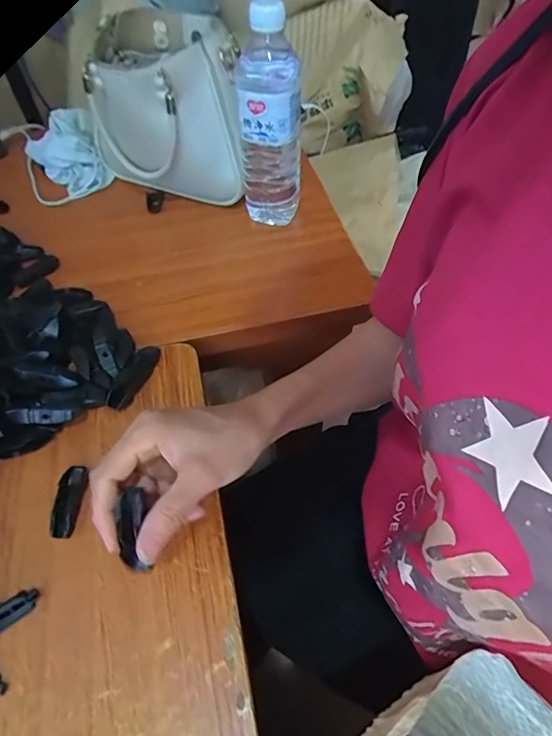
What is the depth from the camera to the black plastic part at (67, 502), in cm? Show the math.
Edges: (77, 465), (59, 539)
True size across the line of sight: about 5.8 cm
Size in pixels = sqrt((77 - 59)^2 + (539 - 465)^2) = 76 px
Focal length: about 440 px
Distance from the camera = focal length * true size / size in pixels = 440 * 5.8 / 76 = 33.6 cm
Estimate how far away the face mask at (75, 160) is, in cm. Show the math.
Edges: (52, 111), (86, 197)
True size across the line of sight: about 13.1 cm
Size in pixels = sqrt((86 - 52)^2 + (197 - 111)^2) = 92 px
Distance from the camera = focal length * true size / size in pixels = 440 * 13.1 / 92 = 62.7 cm
